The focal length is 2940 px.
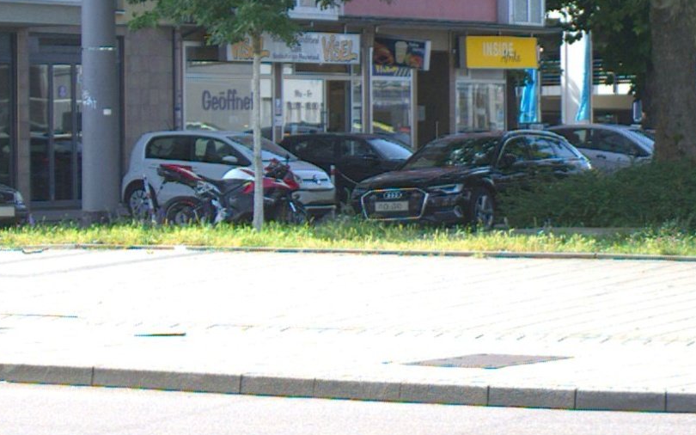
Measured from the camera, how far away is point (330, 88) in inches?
2554

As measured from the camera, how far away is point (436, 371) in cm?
1743

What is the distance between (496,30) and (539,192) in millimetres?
25095

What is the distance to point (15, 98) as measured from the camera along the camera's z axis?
51661mm

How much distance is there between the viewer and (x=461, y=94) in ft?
213

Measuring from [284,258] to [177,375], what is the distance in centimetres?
1146

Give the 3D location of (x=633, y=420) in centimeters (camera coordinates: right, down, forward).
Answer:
(149, 105, 1541)

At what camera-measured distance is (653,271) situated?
88.4 ft

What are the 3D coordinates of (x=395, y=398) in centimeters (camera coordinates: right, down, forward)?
(27, 102, 1680)

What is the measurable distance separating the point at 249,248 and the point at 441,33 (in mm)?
33615

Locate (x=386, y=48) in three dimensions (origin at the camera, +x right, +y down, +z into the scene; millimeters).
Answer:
(810, -3534, 61915)

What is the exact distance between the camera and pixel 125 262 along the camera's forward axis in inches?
1157

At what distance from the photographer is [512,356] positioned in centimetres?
1880

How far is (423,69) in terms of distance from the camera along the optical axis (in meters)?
63.2

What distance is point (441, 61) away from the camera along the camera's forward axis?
201 feet
